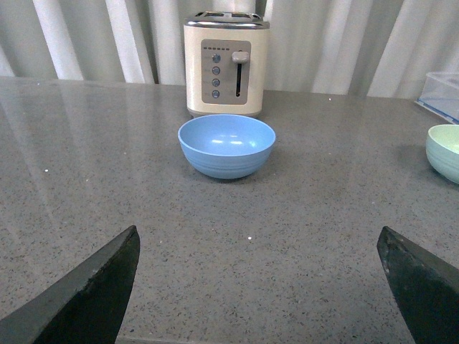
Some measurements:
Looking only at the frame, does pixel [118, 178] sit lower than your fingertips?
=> no
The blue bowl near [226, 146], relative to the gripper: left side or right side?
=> left
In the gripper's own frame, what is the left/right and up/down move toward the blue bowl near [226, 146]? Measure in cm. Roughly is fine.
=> left by 1, then down by 12
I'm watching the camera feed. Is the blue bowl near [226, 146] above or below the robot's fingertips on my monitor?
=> above
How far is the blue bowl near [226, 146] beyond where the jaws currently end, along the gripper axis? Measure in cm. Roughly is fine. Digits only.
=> 34
